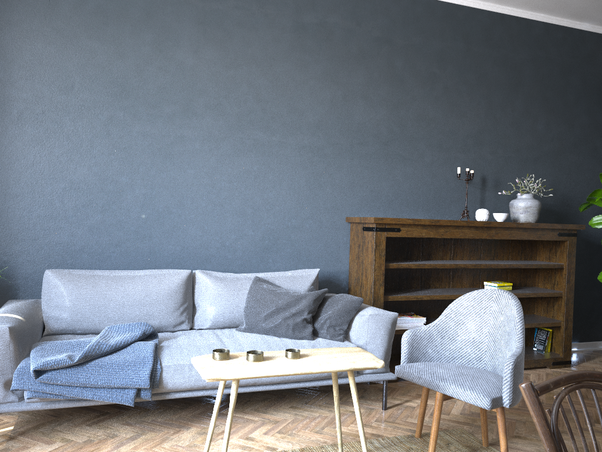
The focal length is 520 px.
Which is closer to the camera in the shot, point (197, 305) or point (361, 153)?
point (197, 305)

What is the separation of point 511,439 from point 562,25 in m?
3.71

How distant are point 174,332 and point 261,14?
2292 mm

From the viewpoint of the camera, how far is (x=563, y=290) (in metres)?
4.25

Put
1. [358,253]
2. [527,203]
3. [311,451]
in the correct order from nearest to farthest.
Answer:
[311,451], [358,253], [527,203]

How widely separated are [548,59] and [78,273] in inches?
166

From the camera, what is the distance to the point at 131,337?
2781 mm

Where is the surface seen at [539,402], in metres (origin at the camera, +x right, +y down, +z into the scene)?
(0.49, 0.34, 1.06)

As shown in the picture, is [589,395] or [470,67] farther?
[470,67]

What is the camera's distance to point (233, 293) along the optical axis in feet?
10.9

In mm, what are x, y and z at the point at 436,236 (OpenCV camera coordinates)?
(985, 14, 3788)

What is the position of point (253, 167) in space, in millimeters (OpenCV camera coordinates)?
(-344, -480, 3743)

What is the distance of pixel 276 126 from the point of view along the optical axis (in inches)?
149

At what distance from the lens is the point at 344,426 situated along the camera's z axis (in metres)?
2.89

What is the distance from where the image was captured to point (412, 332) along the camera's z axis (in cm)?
274

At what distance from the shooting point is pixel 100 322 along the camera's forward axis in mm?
3050

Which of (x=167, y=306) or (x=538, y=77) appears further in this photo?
(x=538, y=77)

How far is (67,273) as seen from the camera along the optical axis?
307 centimetres

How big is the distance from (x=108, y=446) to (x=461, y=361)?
1.83 metres

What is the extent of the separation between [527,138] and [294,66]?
2.19 metres

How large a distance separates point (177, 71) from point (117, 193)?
0.92 meters

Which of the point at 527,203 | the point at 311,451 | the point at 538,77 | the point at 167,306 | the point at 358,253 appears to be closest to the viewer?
the point at 311,451

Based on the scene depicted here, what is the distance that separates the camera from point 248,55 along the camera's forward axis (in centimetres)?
370
